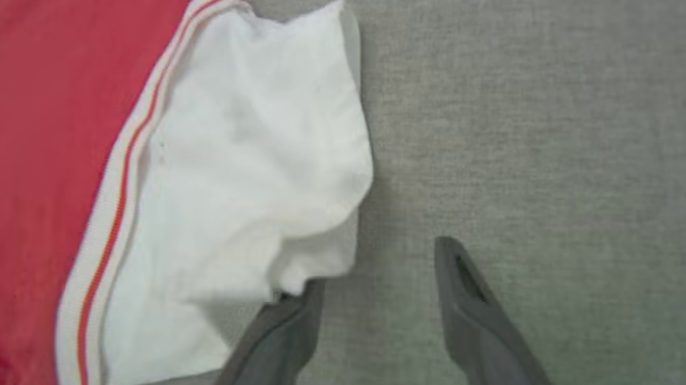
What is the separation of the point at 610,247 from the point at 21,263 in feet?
0.691

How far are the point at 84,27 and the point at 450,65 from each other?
159 mm

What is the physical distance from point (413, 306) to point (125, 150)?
4.70 inches

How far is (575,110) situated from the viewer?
0.391 feet

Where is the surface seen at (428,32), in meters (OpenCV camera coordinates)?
(0.030, -0.056, 0.141)

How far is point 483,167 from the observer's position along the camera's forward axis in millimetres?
120

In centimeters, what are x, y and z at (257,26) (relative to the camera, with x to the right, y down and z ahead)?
(-3.0, -6.0, 14.9)

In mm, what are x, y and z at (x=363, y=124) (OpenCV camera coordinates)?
(7, -22, 127)

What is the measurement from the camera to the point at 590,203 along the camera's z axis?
10.9 cm

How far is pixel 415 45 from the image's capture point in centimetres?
14.0

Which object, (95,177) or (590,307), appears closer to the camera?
(590,307)

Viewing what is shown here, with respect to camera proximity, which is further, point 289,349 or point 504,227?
point 504,227

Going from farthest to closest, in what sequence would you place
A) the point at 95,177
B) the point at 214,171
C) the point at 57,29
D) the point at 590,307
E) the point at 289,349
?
the point at 57,29
the point at 95,177
the point at 214,171
the point at 590,307
the point at 289,349

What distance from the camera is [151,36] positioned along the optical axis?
0.545 ft

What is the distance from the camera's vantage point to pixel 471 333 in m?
0.080

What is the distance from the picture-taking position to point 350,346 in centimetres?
11.3

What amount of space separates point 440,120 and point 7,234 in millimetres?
176

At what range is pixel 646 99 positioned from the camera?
0.115 metres

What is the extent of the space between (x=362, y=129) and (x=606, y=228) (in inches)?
3.06

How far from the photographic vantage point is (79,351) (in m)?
0.128

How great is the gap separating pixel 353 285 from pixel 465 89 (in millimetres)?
73

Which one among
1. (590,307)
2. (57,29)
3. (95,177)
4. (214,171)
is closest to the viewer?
(590,307)

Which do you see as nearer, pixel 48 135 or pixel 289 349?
pixel 289 349
